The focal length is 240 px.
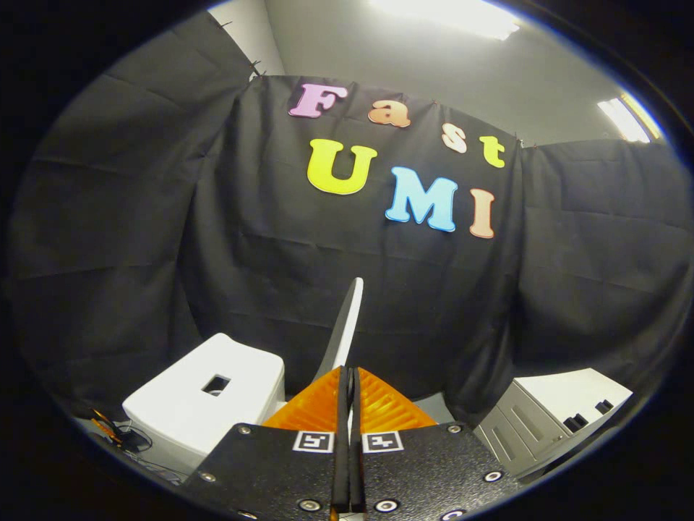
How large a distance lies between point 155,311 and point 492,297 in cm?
164.1

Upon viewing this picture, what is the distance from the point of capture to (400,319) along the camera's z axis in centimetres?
106.3

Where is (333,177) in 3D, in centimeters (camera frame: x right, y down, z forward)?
(-6.5, -44.7, 105.1)

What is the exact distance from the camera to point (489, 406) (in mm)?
938

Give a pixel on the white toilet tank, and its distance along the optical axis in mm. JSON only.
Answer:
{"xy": [204, 406], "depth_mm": 248}

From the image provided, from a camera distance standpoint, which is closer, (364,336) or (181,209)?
(181,209)

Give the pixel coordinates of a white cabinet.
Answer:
(554, 416)

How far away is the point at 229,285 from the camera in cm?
94.0

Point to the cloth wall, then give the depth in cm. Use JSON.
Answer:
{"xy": [291, 275], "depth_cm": 100.1}

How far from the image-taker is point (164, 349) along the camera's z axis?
68.9 cm

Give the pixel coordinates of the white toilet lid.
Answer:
[346,325]

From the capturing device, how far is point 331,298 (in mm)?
1018

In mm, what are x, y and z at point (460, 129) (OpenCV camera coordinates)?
(712, -975, 1170)

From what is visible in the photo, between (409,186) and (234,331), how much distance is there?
45.40 inches

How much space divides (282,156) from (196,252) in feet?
2.077

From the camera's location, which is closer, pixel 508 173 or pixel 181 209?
pixel 181 209

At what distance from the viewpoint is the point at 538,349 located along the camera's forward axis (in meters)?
0.825

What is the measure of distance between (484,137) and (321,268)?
1.451 m

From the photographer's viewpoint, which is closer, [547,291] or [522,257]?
[547,291]

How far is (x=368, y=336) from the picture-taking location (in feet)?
3.413

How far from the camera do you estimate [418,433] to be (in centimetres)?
6.0
